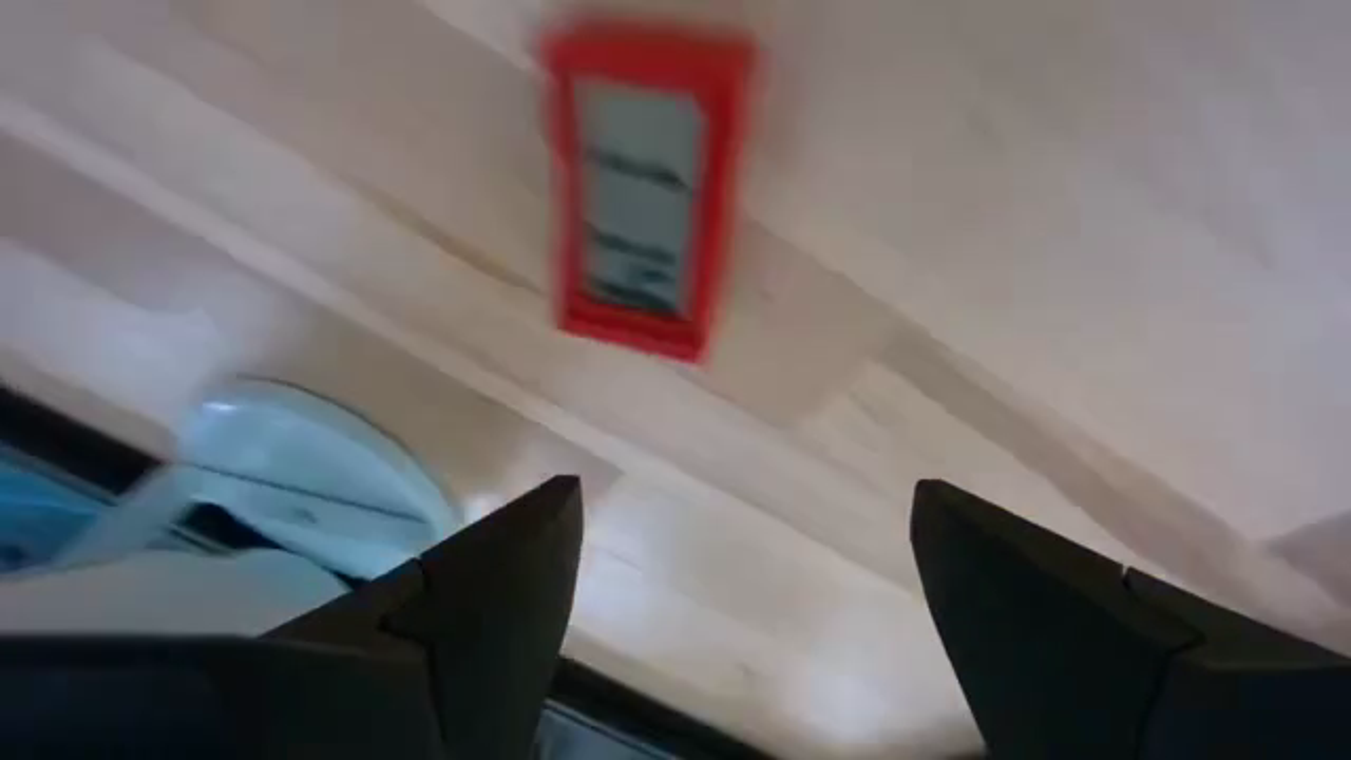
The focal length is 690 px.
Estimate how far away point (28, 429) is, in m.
0.268
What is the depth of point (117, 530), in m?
0.235
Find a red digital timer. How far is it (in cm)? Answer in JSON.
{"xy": [649, 81], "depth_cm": 11.2}
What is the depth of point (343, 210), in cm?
16.3
